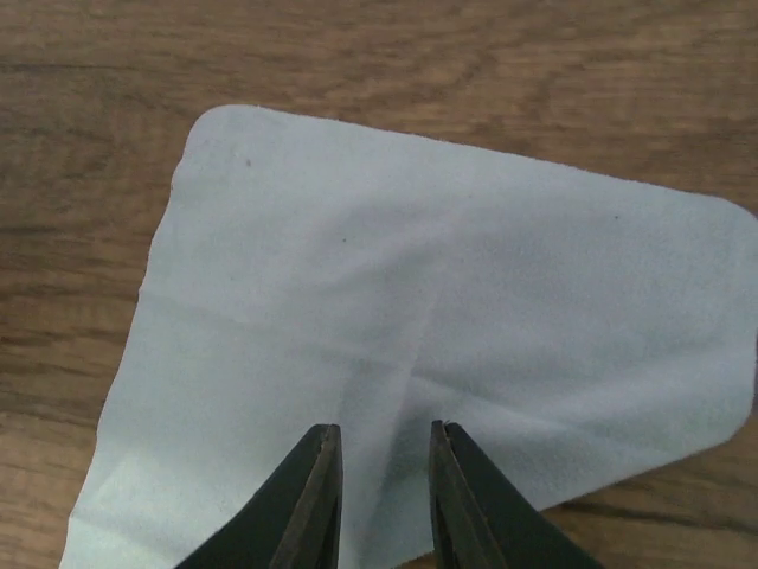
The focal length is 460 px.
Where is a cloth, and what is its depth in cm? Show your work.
Location: (450, 296)
Opposite edges: (130, 332), (718, 444)
Apparent size = √((718 − 130)² + (444 − 332)²) = 599 px
Real size ≈ 13.3 cm
Depth = focal length × real size ÷ apparent size = 460 × 13.3 ÷ 599 = 10.2 cm
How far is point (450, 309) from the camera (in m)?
0.102
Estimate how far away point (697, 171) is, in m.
0.096
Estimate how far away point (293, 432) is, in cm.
10.6
